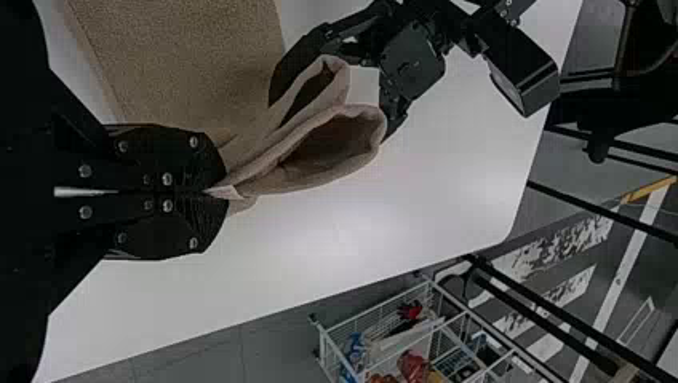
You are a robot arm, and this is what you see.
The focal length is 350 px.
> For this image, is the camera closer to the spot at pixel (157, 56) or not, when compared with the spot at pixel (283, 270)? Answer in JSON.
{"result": true}
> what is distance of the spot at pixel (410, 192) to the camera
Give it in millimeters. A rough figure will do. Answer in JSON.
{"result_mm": 563}
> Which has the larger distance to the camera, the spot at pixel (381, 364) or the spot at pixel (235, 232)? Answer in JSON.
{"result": "spot at pixel (381, 364)"}
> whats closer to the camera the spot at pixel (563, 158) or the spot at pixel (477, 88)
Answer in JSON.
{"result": "spot at pixel (477, 88)"}
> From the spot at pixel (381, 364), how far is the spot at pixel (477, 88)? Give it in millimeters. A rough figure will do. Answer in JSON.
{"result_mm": 1372}
